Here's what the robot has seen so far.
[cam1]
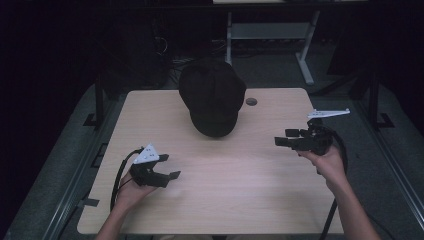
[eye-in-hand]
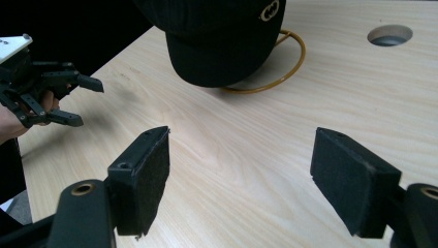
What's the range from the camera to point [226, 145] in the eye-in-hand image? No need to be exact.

11 in

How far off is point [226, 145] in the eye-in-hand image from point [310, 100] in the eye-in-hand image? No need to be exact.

5 in

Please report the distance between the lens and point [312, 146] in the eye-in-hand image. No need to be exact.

10 in

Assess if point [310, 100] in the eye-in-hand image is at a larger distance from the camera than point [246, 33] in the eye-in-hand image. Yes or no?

yes

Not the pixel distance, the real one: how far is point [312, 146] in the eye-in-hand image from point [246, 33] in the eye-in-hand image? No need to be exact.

6 in

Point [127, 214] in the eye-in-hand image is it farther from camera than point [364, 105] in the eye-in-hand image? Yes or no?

no

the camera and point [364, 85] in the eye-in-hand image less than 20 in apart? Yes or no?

yes

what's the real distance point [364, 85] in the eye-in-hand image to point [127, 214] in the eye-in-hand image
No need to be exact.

12 in

